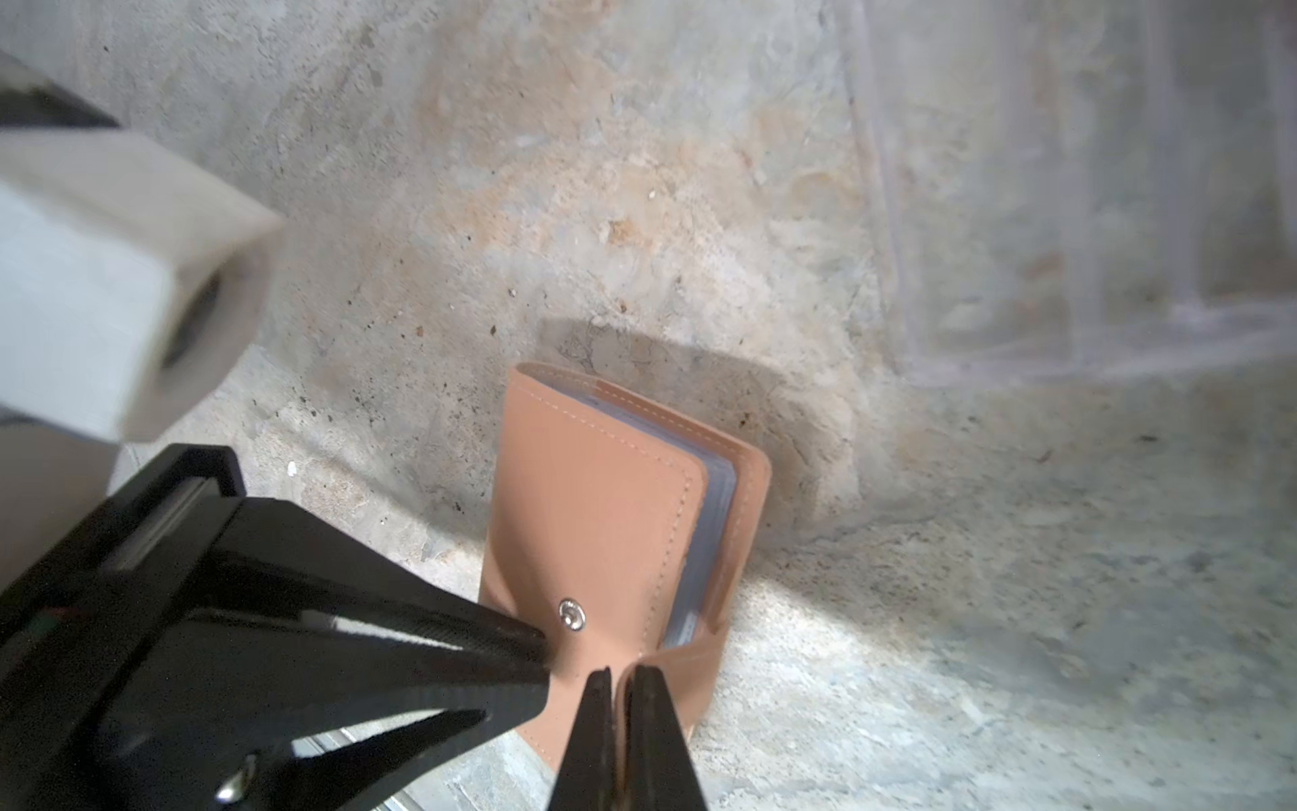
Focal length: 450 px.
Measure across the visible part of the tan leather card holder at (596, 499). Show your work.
Actual size ≈ 7.2 cm
Edges: (486, 549), (727, 613)
Apparent size = sqrt((727 - 486)^2 + (613 - 549)^2) = 249 px
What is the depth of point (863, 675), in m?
0.12
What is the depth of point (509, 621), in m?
0.13
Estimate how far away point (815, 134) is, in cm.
10.3
